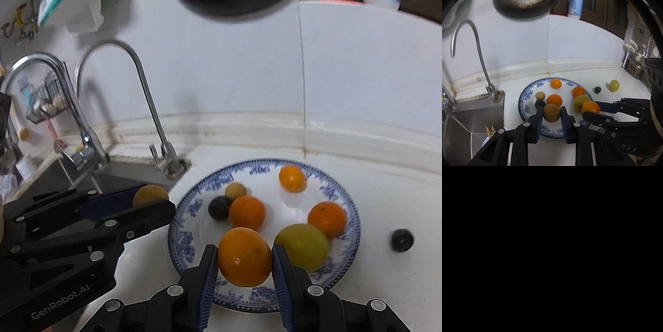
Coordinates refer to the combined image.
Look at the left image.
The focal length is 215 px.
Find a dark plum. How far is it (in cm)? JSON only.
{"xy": [219, 206], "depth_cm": 24.8}
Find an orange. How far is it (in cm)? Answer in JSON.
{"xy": [245, 257], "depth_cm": 11.0}
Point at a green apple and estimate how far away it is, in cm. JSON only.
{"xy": [302, 245], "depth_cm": 17.0}
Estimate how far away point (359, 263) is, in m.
0.192
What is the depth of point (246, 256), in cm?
11.0
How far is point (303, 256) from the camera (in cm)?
16.7
